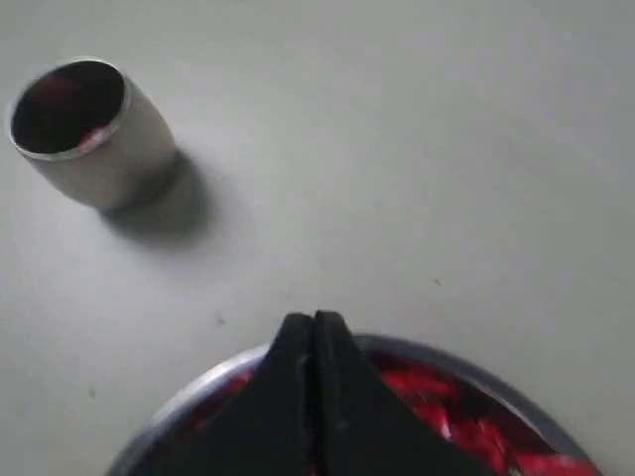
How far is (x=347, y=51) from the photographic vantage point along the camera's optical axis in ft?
1.144

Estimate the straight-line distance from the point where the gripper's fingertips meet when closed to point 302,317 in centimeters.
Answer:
1.3

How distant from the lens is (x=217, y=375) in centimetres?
22.9

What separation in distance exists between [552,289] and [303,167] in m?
0.159

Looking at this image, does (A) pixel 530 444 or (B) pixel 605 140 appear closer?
(A) pixel 530 444

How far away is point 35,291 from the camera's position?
0.300 meters

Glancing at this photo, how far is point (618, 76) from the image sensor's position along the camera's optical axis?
30.9 centimetres

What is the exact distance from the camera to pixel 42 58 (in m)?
0.387

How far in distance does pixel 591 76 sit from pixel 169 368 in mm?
310

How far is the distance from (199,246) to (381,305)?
0.378ft

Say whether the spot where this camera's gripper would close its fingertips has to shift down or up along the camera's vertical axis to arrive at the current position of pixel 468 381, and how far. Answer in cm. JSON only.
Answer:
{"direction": "down", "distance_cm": 3.9}

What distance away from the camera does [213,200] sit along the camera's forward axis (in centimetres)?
31.1

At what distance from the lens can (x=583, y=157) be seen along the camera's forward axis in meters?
0.289

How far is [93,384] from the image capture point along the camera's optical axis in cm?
27.1

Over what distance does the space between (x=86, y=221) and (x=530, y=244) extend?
0.270m

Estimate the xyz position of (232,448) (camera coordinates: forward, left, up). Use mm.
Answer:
(64, 11, -30)

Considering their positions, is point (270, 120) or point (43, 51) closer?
point (270, 120)

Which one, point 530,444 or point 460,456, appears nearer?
point 460,456

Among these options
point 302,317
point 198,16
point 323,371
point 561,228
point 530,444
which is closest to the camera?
point 323,371

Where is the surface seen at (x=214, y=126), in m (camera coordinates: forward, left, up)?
(0.336, 0.069, 0.062)

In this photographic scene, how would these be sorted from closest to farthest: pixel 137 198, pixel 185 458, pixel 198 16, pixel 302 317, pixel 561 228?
pixel 185 458 < pixel 302 317 < pixel 561 228 < pixel 137 198 < pixel 198 16

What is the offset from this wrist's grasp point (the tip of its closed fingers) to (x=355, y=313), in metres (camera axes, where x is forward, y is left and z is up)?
(0.148, -0.022, -0.021)

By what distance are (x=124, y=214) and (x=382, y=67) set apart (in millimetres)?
198

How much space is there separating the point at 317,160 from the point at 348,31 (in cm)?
11.0

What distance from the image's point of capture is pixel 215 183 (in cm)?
31.6

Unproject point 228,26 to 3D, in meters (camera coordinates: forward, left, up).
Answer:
(0.374, 0.066, 0.145)

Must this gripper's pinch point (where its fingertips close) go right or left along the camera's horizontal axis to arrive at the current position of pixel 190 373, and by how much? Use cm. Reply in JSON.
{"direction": "left", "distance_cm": 6.7}
